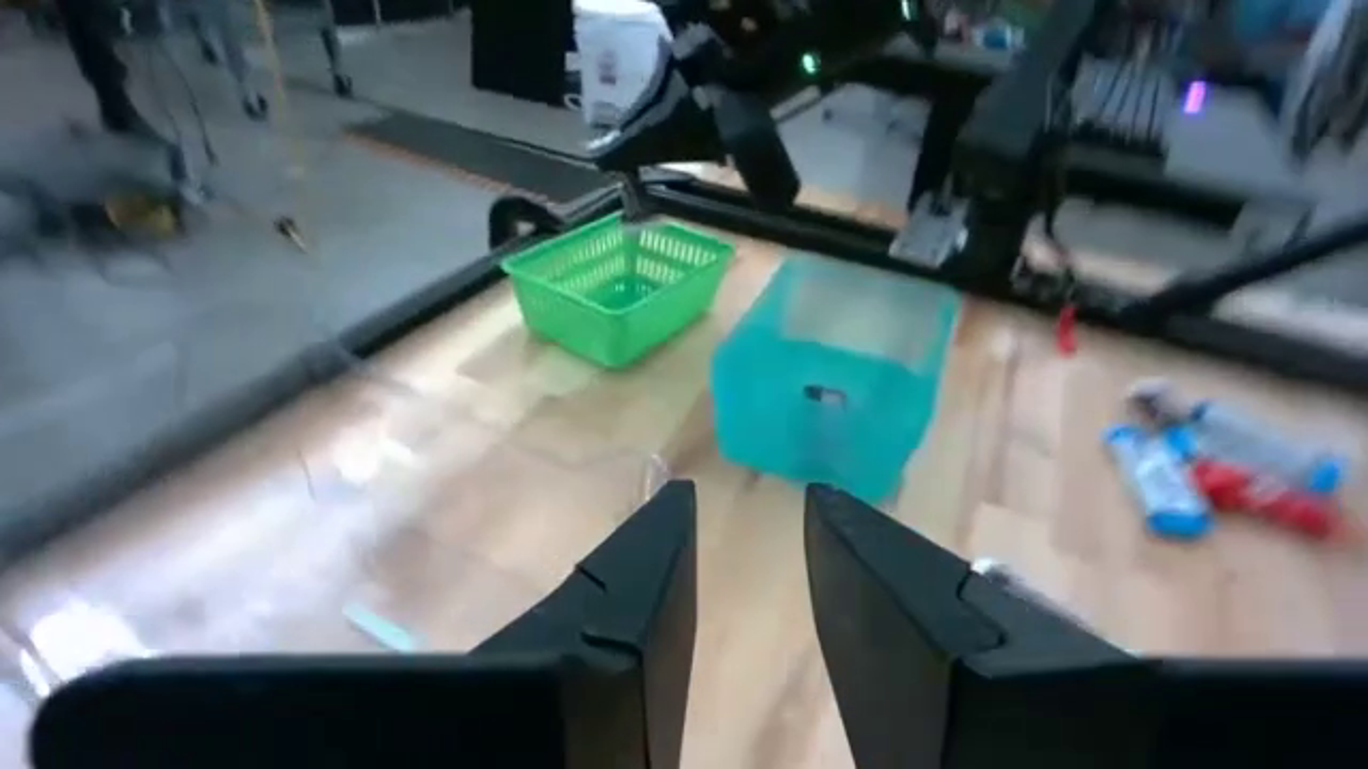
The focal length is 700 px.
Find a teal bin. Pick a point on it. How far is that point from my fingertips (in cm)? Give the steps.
Where the fingertips would meet: at (754, 511), depth ≈ 11.0 cm
Teal bin: at (828, 362), depth ≈ 52.5 cm
Forward = object depth − fingertip depth = 52.5 − 11.0 = 41.5 cm
Right of the fingertips ≈ 9.4 cm
Down from the fingertips ≈ -4.1 cm
Distance = √(forward² + right² + down²) = √(41.5² + 9.4² + (-4.1)²) = 42.7 cm
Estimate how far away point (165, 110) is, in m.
3.158
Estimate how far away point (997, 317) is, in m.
0.606
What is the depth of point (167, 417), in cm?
39.0
